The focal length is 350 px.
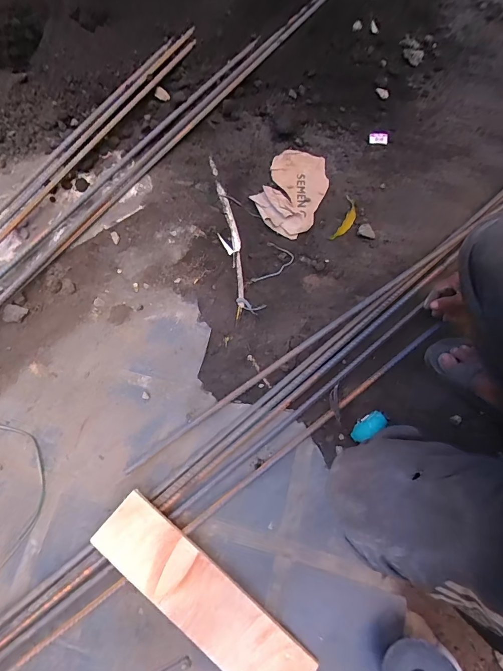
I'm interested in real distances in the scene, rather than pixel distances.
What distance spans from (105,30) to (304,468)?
40.52 inches

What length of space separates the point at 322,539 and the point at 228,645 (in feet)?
0.72

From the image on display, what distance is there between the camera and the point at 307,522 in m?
0.63

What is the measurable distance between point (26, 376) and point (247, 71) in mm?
833

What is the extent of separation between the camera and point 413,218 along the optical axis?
0.79 m

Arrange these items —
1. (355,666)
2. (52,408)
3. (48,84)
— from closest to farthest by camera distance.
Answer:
(355,666) < (52,408) < (48,84)

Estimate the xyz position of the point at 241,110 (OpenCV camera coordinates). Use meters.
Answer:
(-0.024, -0.531, 0.829)

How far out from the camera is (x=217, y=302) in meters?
0.75

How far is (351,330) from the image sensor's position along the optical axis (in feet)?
2.33

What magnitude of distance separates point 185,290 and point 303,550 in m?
0.54

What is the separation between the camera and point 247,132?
837 mm

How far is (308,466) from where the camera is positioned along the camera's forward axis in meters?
0.66

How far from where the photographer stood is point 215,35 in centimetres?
82.2

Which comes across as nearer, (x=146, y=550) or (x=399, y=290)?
(x=146, y=550)

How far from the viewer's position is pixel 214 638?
559 millimetres

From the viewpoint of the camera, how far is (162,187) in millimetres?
773

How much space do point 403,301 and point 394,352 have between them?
0.11m

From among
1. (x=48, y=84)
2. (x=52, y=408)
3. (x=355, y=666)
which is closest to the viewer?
(x=355, y=666)

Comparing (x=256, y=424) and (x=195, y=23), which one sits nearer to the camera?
(x=256, y=424)

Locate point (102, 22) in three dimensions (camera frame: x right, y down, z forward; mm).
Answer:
(-332, -697, 782)

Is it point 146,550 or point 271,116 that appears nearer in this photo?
point 146,550

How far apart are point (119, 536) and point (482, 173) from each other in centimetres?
106.0

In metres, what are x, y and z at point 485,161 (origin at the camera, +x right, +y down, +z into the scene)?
(0.549, -0.407, 0.824)
